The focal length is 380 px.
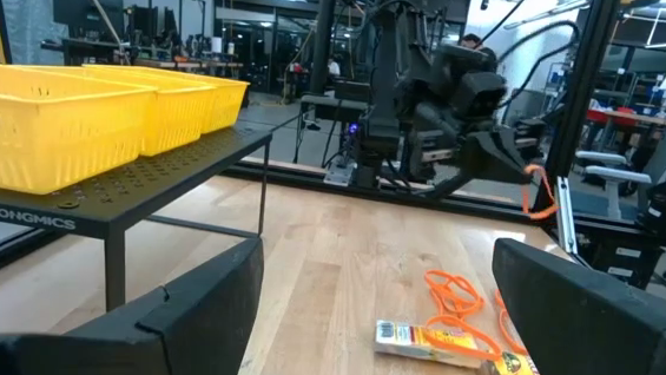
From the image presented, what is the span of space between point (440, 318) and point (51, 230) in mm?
358

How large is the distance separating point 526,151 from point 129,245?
20.66 inches

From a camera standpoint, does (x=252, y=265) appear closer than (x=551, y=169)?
Yes

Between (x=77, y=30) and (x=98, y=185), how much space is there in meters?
4.394

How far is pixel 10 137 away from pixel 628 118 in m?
4.601

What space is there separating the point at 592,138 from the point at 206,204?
428.2cm

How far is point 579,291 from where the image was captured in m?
0.072

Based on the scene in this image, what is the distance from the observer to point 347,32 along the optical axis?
1.197 meters

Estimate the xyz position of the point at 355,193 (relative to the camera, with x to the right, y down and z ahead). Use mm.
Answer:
(46, 13, 770)

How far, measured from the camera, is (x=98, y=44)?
3702 mm

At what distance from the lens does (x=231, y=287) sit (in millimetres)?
84

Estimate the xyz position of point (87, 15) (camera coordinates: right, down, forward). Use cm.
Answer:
(-235.4, -164.9, 369.7)

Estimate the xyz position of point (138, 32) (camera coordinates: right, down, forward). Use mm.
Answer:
(-2133, -1703, 4217)

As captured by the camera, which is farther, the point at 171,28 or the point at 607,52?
the point at 171,28

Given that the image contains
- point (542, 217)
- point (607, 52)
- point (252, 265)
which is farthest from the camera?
point (542, 217)

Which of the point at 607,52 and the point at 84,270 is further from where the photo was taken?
the point at 607,52

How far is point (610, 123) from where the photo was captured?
12.144 feet

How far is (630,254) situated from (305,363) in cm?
72.8

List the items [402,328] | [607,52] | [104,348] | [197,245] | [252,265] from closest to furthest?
[104,348] < [252,265] < [402,328] < [197,245] < [607,52]

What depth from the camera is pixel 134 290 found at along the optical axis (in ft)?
1.329

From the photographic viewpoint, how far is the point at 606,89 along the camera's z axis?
4115mm

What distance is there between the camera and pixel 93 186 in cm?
24.3

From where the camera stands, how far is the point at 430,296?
45.9 centimetres
